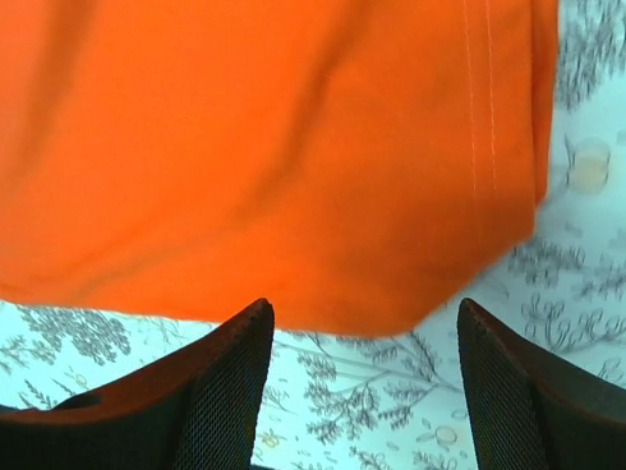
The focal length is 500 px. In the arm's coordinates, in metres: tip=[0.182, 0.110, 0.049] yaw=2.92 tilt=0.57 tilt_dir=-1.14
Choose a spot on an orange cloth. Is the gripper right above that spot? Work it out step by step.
Orange cloth: at (212, 121)
Where the gripper would land: (400, 261)
Error right in the picture ≈ -0.071 m
Error up in the picture ≈ 0.046 m
Picture right, in the arm's axes = (cos(yaw), sin(yaw)) = (cos(2.92), sin(2.92)) = (-0.976, 0.220)
Picture up, in the arm's axes = (-sin(yaw), cos(yaw)) = (-0.220, -0.976)
Move = error right × picture right + error up × picture up = -0.071 × (-0.976, 0.220) + 0.046 × (-0.220, -0.976) = (0.059, -0.061) m
Goal = tip + move = (0.182, 0.110) + (0.059, -0.061) = (0.241, 0.049) m
Distance to move = √(0.059² + (-0.061)²) = 0.085 m
Lined up (within 0.02 m)? 0.085 ≥ 0.02, so no
